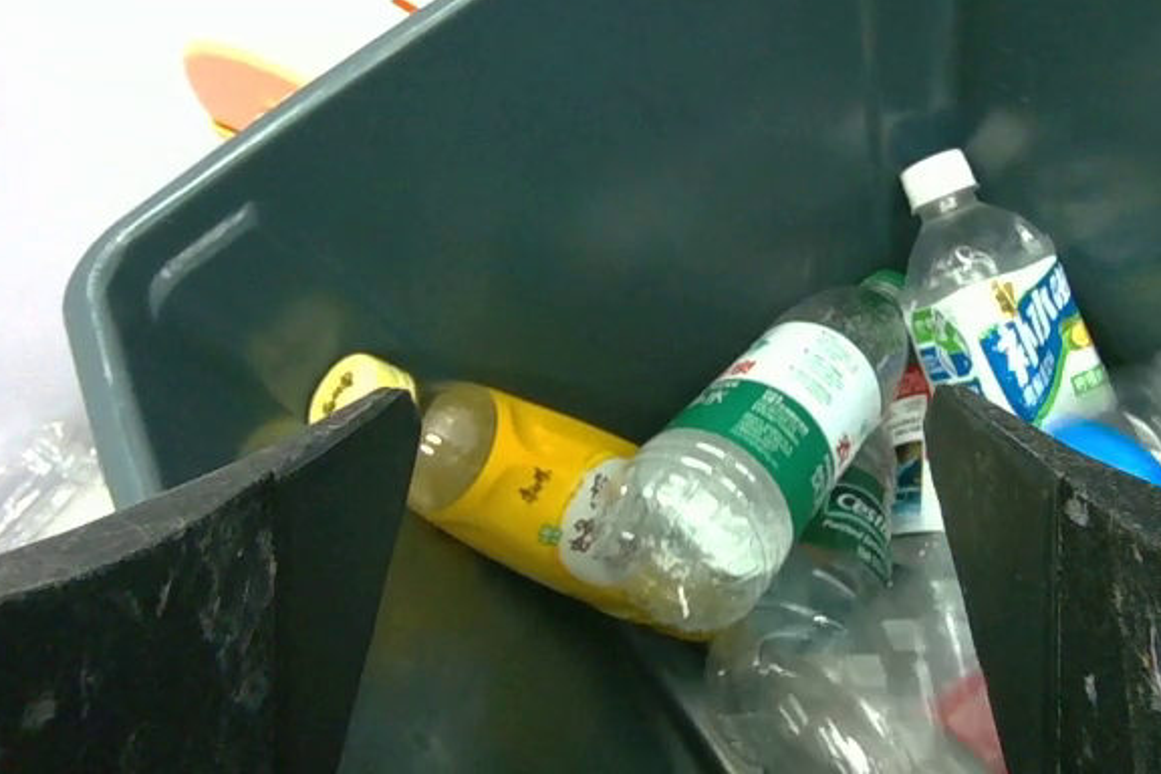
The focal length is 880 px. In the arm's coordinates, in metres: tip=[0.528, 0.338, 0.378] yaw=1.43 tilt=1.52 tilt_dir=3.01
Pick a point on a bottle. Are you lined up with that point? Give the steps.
Bottle: at (732, 476)
Where the gripper would land if lowered straight down: (812, 684)
Gap right in the image ~ -0.014 m
Gap up in the image ~ 0.051 m
Image right, in the arm's axes = (cos(yaw), sin(yaw)) = (cos(1.43), sin(1.43)) = (0.140, 0.990)
Image up, in the arm's axes = (-sin(yaw), cos(yaw)) = (-0.990, 0.140)
Move = gap right * image right + gap up * image up = -0.014 * (0.140, 0.990) + 0.051 * (-0.990, 0.140) = (-0.052, -0.007) m
Target = tip + move = (0.528, 0.338) + (-0.052, -0.007) = (0.476, 0.331) m
Length of the move = sqrt((-0.052)**2 + (-0.007)**2) = 0.052 m
Lined up (within 0.02 m)? 0.052 >= 0.02, so no
